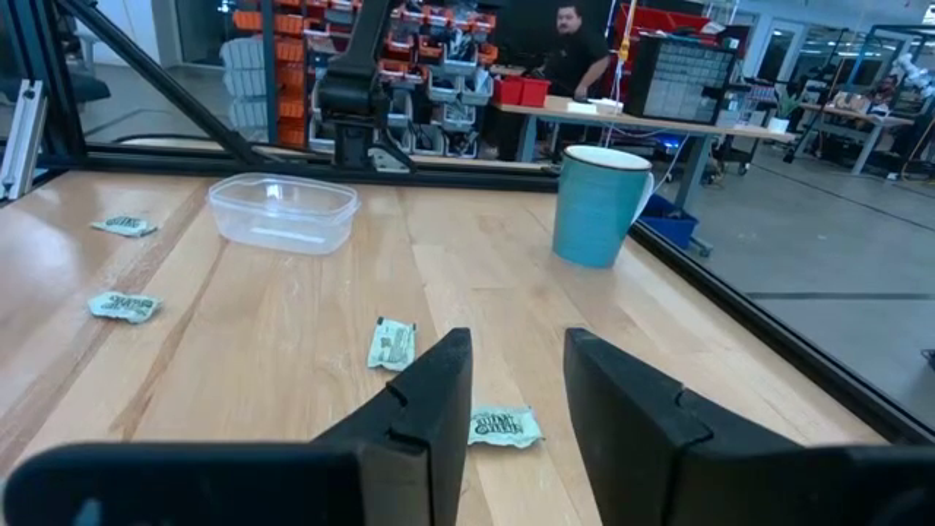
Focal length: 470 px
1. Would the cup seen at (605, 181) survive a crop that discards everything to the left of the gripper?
yes
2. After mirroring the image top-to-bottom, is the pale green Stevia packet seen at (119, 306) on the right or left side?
left
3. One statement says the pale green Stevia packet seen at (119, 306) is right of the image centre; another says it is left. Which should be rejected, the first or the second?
the first
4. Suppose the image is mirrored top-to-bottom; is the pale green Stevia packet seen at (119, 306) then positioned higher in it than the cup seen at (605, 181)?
yes
